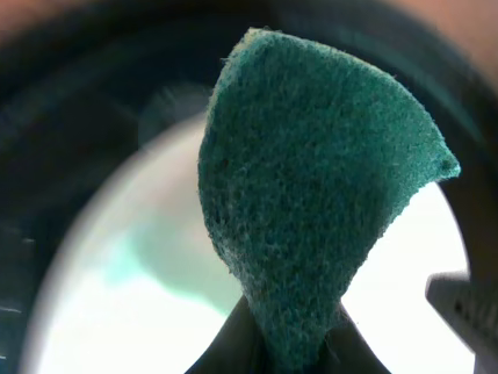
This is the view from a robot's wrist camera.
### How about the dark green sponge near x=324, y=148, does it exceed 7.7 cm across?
no

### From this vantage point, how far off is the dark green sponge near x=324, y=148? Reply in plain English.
The distance from the camera to the dark green sponge near x=324, y=148 comes out to 7.2 cm.

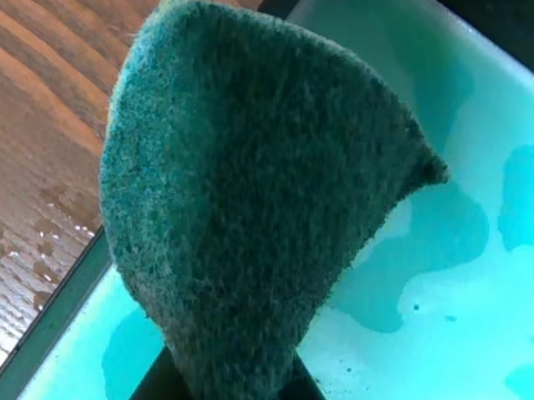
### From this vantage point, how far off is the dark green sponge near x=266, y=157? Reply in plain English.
The distance from the camera to the dark green sponge near x=266, y=157 comes out to 7.2 cm.

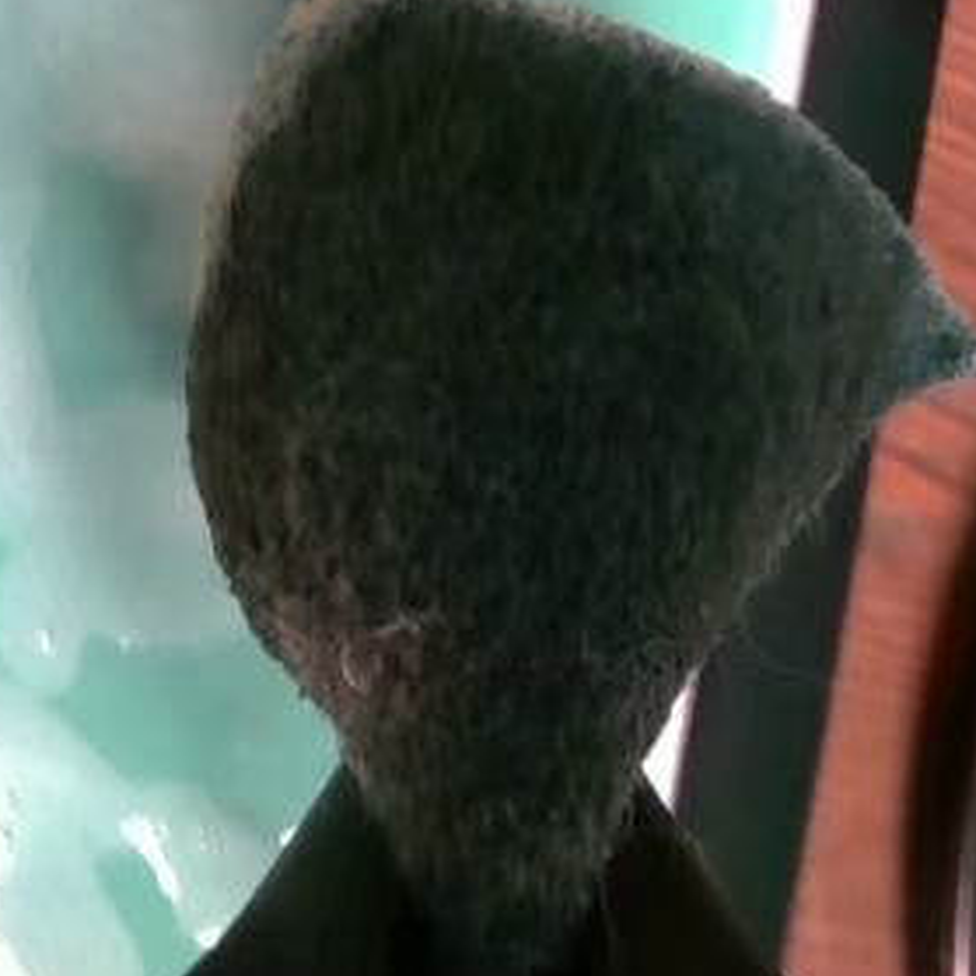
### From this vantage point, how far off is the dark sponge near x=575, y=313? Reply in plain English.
The distance from the camera to the dark sponge near x=575, y=313 comes out to 7.0 cm.

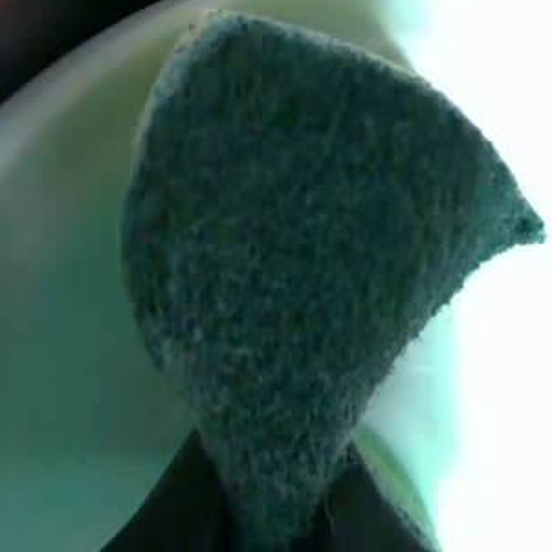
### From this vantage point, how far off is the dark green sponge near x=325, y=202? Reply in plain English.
The distance from the camera to the dark green sponge near x=325, y=202 comes out to 7.3 cm.

